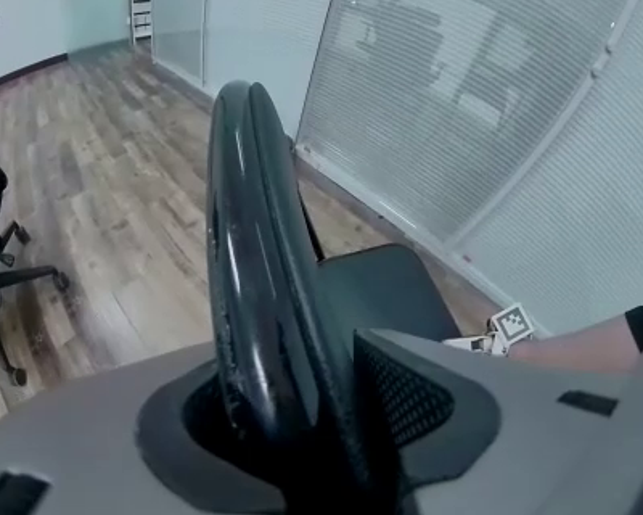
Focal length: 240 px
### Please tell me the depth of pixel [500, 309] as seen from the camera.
The depth is 1249 millimetres.

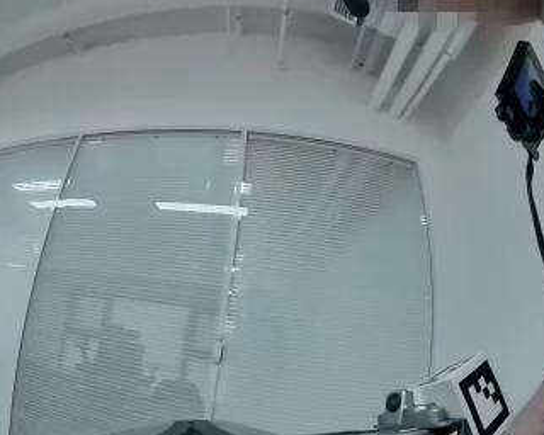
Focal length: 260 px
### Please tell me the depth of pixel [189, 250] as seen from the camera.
The depth is 1285 millimetres.

